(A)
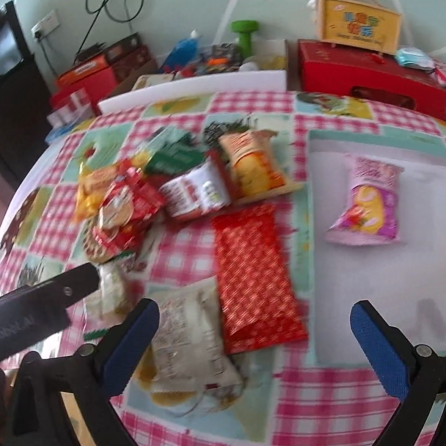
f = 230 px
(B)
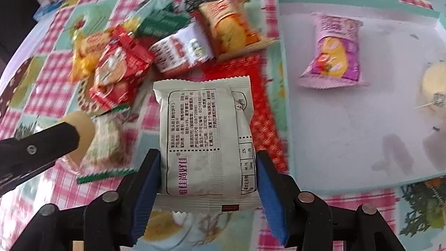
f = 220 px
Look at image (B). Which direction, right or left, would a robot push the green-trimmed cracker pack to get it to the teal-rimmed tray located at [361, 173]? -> right
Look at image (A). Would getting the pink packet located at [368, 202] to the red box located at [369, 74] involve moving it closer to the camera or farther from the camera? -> farther
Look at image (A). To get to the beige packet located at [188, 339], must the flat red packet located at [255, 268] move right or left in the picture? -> left
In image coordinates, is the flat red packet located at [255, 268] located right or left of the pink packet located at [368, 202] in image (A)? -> left
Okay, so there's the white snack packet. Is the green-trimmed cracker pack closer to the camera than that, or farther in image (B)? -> farther
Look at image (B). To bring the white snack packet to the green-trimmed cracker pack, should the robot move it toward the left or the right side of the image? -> left
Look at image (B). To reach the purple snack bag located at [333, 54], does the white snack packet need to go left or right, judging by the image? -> right
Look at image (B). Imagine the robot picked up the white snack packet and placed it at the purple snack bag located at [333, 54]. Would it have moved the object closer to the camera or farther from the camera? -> farther
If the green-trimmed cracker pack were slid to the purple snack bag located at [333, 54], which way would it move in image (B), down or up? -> up
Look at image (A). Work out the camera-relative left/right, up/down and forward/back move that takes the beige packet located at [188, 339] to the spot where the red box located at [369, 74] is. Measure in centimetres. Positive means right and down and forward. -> 27.4, -38.7, 18.8
